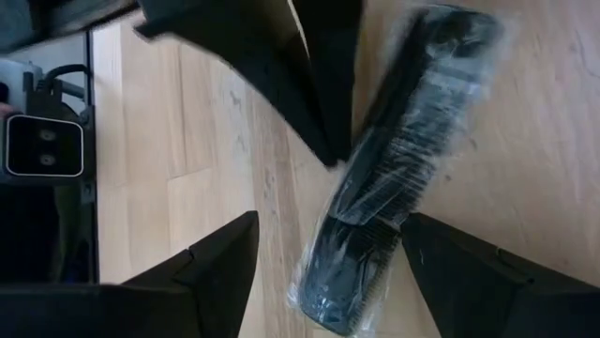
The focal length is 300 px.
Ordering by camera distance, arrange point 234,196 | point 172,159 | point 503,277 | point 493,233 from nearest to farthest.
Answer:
point 503,277
point 493,233
point 234,196
point 172,159

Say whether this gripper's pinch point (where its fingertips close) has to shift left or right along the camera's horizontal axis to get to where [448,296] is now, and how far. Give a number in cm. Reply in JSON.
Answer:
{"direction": "right", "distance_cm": 2.8}

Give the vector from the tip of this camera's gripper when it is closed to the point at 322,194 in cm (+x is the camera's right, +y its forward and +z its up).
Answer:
(-0.3, 0.7, 1.0)

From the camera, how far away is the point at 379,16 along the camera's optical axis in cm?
10.8

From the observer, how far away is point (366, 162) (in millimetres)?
103

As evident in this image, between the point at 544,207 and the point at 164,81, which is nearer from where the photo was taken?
the point at 544,207

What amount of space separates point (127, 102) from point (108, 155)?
0.038 metres

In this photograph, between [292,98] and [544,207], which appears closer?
[544,207]

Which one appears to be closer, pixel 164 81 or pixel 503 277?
pixel 503 277

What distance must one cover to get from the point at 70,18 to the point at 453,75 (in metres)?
0.116

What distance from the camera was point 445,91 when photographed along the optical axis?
93mm

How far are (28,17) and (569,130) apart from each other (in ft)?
0.500

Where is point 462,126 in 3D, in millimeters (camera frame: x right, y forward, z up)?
(48, 91, 13)

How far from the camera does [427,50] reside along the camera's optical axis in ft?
0.315

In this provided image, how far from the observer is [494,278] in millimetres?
63

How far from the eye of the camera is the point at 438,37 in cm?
9.5

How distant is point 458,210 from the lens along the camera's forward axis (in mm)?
90

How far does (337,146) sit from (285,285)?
0.192ft

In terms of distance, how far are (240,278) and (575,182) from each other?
9.0cm

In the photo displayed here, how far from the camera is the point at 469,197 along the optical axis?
0.291 feet

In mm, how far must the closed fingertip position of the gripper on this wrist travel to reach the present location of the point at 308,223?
12

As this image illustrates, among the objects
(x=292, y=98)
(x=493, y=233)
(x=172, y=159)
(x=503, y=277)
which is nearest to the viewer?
(x=503, y=277)

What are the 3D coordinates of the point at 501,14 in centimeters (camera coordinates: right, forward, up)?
(5.7, 8.7, 4.5)

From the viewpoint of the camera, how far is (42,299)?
35mm

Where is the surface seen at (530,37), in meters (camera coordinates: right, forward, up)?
(0.063, 0.083, 0.037)

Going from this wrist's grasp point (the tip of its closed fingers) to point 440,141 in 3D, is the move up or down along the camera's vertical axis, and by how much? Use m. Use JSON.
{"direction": "up", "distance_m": 0.028}

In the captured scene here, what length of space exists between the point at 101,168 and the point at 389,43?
0.193 metres
